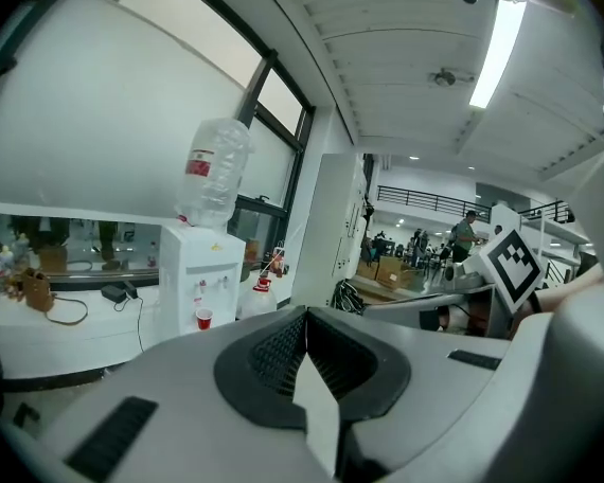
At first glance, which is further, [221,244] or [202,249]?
[221,244]

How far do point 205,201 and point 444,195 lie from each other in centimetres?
855.9

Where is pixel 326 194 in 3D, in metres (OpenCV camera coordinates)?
(0.287, -0.544, 1.782)

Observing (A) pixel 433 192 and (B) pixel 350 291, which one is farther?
(A) pixel 433 192

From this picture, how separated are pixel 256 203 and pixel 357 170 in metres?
1.226

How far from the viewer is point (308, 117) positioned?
190.1cm

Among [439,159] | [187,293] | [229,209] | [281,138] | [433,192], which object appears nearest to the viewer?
[187,293]

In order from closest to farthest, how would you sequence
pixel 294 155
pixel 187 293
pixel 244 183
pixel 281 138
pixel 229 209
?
pixel 187 293 < pixel 229 209 < pixel 244 183 < pixel 281 138 < pixel 294 155

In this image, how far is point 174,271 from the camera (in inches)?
20.19

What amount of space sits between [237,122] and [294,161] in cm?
147.5

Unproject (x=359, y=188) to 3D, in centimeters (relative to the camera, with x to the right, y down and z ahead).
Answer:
(76.3, -70.5, 197.4)

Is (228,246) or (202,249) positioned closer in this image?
(202,249)

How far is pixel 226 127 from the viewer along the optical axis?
0.526 meters

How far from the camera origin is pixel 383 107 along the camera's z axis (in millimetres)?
1843

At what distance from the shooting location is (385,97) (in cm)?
164.3

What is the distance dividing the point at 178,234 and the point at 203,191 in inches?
7.64

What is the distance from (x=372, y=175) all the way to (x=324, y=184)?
20.997 ft

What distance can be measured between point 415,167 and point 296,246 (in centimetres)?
737.8

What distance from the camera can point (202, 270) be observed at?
0.602 metres

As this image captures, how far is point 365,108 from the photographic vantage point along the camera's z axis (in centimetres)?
200.4

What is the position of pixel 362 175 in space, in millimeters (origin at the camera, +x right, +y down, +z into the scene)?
(826, -895, 1985)

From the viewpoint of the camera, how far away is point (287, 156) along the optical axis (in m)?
1.809

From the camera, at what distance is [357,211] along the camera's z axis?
211.0 cm
